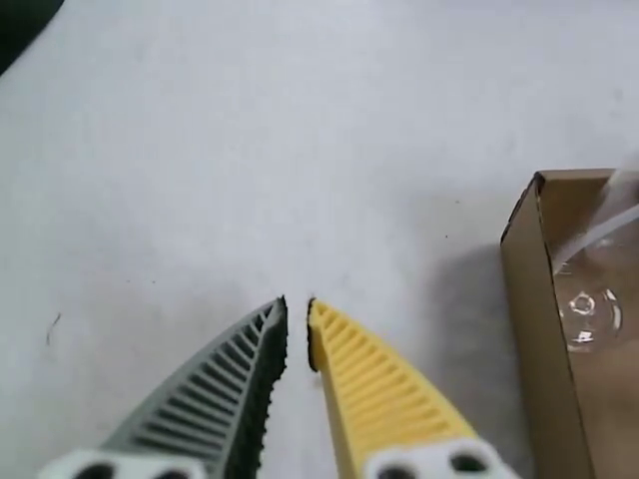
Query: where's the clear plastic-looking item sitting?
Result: The clear plastic-looking item is inside the cardboard box on the right.
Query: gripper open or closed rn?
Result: nearly closed, small gap at tips
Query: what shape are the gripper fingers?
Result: tapered, roughly triangular
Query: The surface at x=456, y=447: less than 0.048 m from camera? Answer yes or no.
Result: No.
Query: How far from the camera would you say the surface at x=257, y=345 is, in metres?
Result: About 0.110 m.
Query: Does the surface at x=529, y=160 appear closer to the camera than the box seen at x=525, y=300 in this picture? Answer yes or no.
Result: No.
